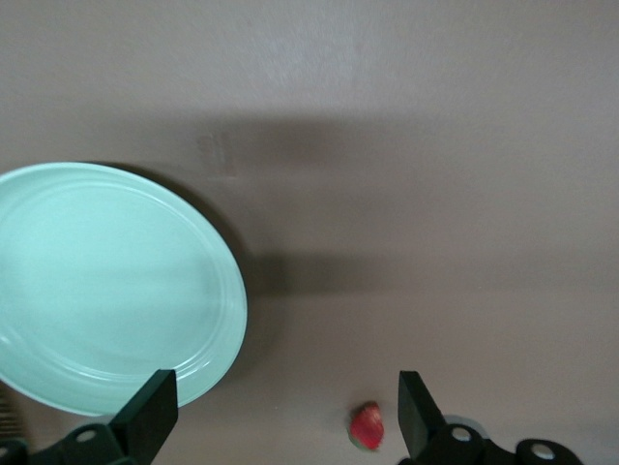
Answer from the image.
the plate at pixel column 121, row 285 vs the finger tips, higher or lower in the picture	higher
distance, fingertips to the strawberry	0.184 m
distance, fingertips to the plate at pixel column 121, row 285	0.171 m
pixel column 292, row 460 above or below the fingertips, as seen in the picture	below
